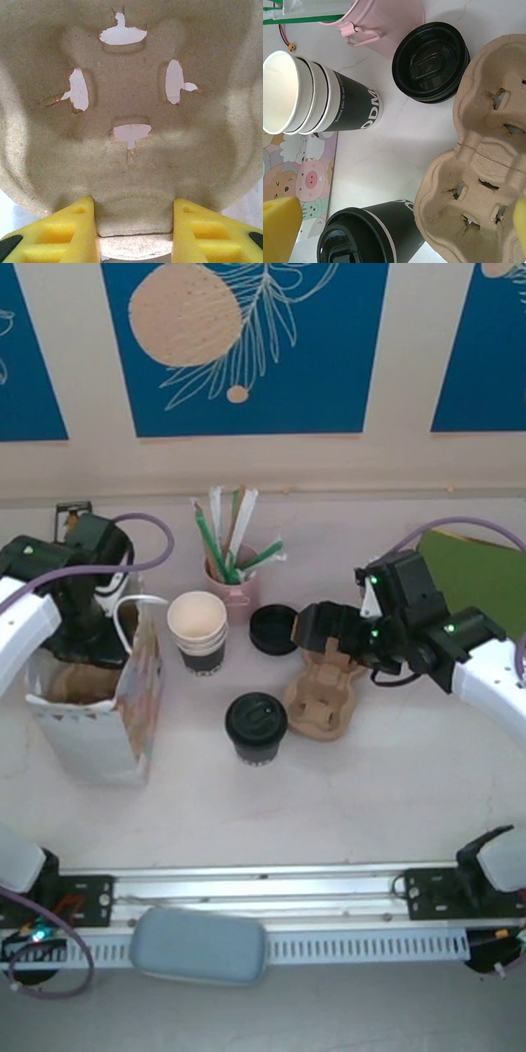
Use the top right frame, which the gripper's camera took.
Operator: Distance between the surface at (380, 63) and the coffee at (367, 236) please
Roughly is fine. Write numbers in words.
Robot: Two hundred forty-six millimetres
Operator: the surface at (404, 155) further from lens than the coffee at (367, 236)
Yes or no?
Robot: Yes
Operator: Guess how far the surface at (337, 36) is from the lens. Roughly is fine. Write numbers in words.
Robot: Three hundred ninety-seven millimetres
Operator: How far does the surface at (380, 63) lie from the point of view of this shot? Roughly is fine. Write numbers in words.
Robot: Three hundred thirty-six millimetres
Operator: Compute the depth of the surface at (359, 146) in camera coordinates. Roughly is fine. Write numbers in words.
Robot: Three hundred fifty-four millimetres
